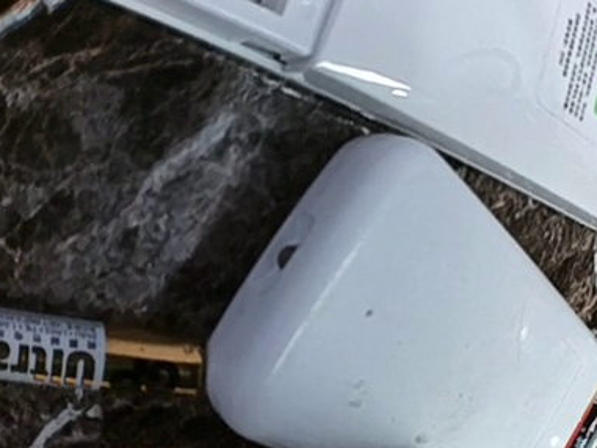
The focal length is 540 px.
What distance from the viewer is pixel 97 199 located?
76mm

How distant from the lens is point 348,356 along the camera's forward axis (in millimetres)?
79

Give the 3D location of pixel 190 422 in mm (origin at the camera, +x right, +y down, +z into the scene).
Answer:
(-20, 35, 90)

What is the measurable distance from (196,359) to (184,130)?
0.03 metres

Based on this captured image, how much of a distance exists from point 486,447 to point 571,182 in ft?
0.19

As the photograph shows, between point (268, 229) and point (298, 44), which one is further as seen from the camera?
point (268, 229)

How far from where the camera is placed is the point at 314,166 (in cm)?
9.1

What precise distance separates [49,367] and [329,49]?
0.06 m

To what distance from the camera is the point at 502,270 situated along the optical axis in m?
0.09

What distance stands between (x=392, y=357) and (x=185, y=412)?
0.04m

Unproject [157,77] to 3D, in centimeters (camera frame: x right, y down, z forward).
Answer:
(-2.1, -2.1, 7.6)

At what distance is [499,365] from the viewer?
96mm

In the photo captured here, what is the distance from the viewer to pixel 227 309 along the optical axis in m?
0.08

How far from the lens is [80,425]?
81mm

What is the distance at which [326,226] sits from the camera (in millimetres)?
76

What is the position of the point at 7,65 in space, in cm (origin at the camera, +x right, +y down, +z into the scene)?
(-4.1, -2.1, 6.5)

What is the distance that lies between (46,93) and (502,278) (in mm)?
80

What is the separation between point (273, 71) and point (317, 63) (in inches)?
0.42

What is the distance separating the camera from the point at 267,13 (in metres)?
0.07
